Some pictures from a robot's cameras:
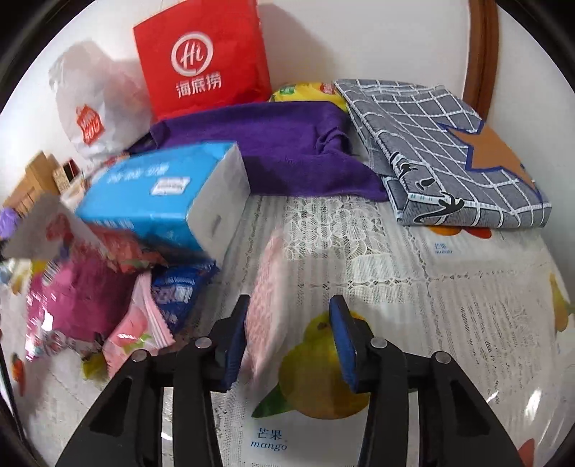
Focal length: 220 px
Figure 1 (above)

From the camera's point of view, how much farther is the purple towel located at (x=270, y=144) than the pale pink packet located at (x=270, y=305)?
About 15.8cm
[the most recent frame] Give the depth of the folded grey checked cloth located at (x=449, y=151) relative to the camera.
About 20.5cm
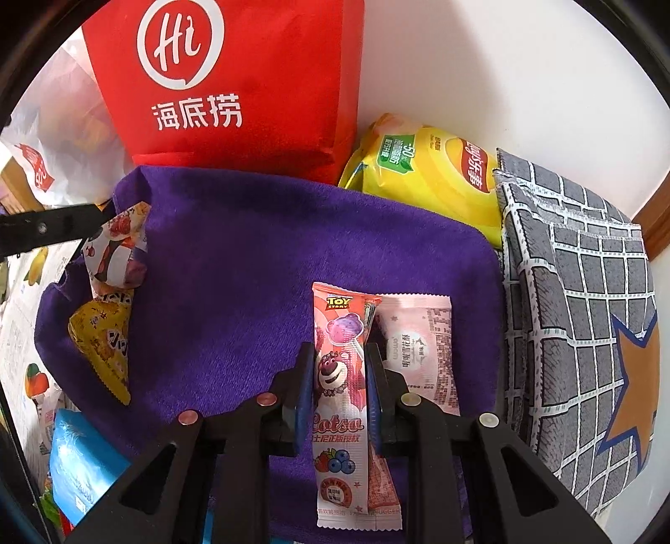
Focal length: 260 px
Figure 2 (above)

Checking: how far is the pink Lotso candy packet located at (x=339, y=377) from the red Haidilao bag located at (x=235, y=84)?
About 17.4cm
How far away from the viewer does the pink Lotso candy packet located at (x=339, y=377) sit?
About 9.9cm
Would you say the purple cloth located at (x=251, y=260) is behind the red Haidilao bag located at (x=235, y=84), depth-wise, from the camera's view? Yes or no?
Yes
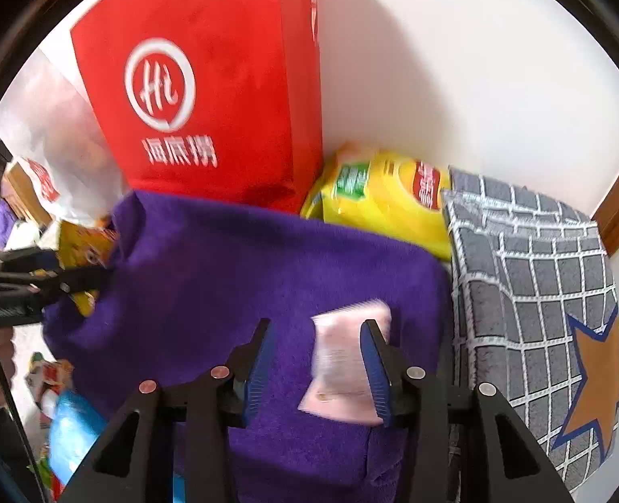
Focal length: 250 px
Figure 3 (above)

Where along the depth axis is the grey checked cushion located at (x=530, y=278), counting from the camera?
About 15.9cm
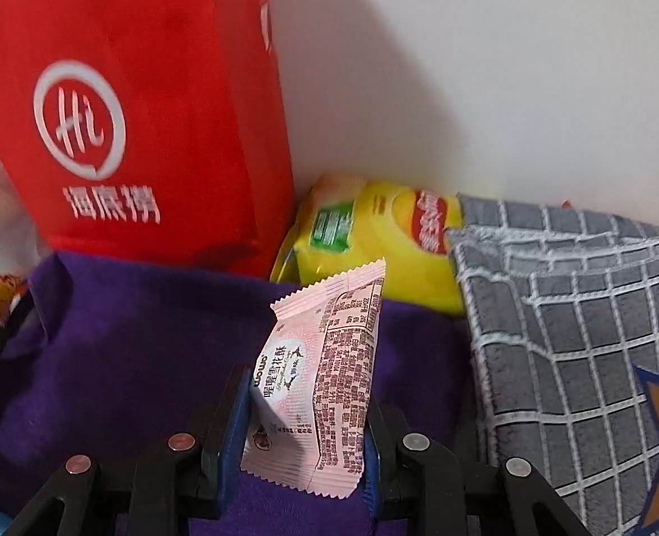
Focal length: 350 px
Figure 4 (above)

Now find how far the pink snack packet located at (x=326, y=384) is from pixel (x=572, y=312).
About 20.9cm
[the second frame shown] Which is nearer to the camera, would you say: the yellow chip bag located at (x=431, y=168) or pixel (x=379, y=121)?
The yellow chip bag located at (x=431, y=168)
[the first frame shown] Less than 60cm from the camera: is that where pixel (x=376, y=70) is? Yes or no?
Yes
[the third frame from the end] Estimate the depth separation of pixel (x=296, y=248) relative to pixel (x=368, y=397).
About 9.0cm
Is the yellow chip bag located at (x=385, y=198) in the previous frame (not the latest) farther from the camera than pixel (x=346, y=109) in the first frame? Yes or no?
No
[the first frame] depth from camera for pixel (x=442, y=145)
About 21.3cm
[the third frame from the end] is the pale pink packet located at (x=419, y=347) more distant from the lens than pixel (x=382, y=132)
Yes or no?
No
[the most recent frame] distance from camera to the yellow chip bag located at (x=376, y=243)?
About 23.8cm
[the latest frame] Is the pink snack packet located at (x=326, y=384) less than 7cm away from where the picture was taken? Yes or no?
No
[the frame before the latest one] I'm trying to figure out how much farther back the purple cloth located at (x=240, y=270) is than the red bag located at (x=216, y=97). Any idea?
About 7.0cm
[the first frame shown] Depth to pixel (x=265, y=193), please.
About 19.4cm
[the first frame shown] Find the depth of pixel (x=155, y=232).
About 11.6cm
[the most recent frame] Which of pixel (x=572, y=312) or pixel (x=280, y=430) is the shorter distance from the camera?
Pixel (x=280, y=430)
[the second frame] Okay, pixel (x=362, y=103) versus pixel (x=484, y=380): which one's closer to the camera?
Pixel (x=484, y=380)
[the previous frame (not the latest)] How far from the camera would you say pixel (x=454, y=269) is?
About 18.5cm
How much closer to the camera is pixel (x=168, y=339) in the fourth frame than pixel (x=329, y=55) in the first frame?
9.4cm
